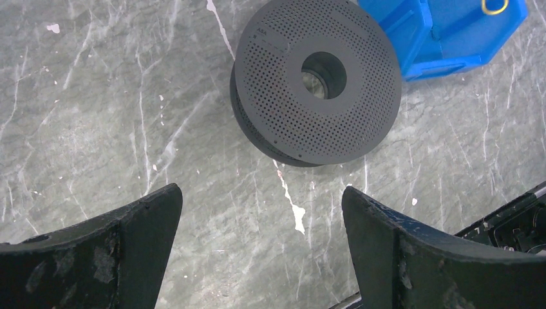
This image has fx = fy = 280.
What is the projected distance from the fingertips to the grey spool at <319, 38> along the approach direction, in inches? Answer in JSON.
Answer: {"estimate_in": 8.6}
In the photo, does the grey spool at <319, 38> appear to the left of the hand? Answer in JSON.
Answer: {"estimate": false}
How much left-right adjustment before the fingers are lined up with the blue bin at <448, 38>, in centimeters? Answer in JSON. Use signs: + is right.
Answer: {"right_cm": 26.9}
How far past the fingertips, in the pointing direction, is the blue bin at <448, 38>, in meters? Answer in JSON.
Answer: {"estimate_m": 0.321}
